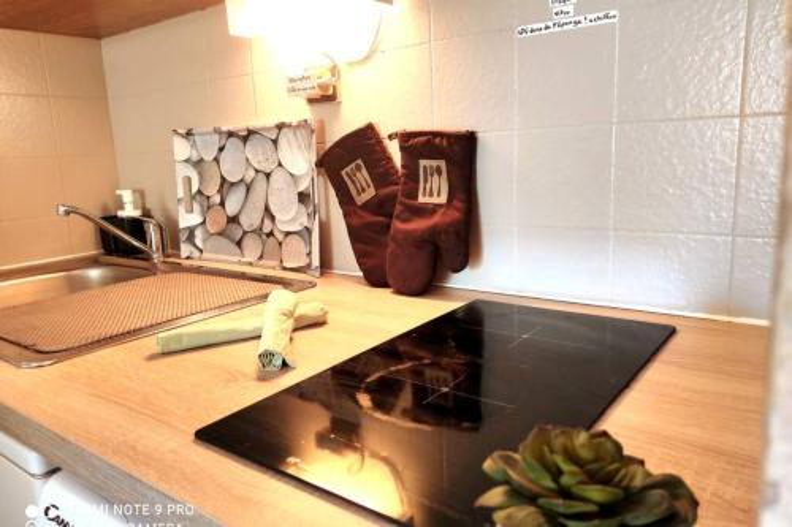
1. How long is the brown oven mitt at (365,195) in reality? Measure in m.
0.26
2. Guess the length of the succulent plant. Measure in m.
0.16
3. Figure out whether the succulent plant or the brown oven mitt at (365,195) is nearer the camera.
succulent plant
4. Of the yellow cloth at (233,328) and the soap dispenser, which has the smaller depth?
yellow cloth
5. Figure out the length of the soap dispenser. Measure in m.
0.14
